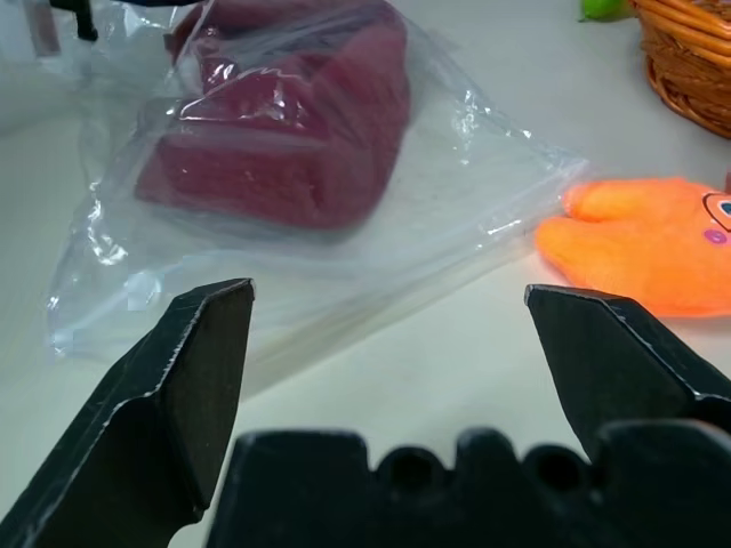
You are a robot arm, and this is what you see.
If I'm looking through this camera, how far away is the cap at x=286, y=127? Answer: 22.3 cm.
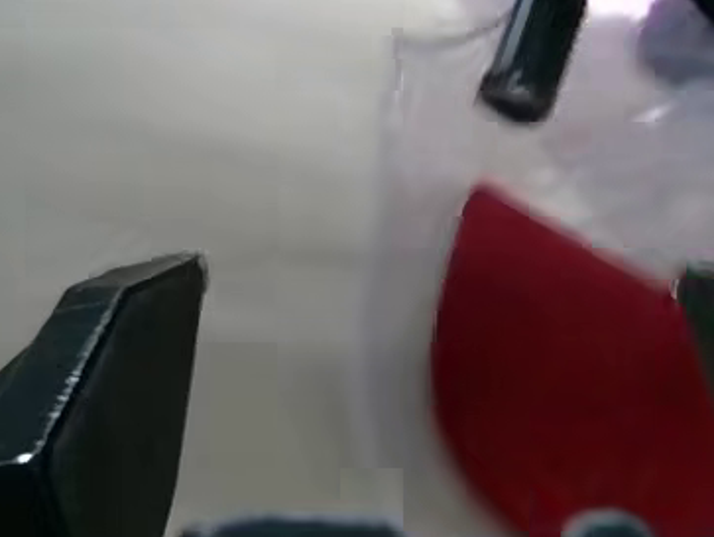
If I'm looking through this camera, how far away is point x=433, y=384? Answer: 26.0 cm.
